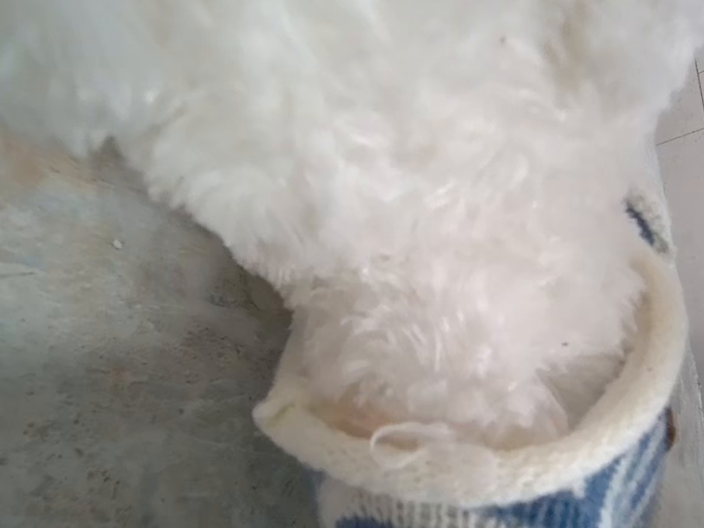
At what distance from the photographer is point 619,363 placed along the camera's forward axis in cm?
8.6

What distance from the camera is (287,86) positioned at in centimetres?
6.8

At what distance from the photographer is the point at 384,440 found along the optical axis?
0.079 metres

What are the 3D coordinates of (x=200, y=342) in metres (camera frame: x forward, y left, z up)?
(0.132, 0.036, -0.019)

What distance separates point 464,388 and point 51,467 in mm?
81

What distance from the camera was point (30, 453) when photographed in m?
0.104

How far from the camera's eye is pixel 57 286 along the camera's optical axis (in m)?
0.114

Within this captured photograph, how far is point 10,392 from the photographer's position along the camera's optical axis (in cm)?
10.4

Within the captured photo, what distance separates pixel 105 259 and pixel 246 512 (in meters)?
0.065

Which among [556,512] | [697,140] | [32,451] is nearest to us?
[556,512]

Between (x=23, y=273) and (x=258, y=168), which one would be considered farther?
(x=23, y=273)

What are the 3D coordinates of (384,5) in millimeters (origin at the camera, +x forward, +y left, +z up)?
(68, -4, 30)

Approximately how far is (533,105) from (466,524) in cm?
6.0

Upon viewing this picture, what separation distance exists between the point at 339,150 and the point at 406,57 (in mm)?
15

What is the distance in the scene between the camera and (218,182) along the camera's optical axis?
0.082 metres

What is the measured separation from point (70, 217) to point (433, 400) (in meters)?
0.086

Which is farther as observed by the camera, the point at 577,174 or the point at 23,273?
the point at 23,273

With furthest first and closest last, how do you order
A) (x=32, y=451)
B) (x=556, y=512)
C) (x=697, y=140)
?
(x=697, y=140)
(x=32, y=451)
(x=556, y=512)

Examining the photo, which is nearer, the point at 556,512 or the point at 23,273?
the point at 556,512

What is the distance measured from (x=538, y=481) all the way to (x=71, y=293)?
0.320ft

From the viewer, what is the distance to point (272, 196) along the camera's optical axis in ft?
0.260

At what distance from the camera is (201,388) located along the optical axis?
0.424 ft

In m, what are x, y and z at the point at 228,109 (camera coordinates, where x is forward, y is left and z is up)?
(0.072, 0.015, 0.018)
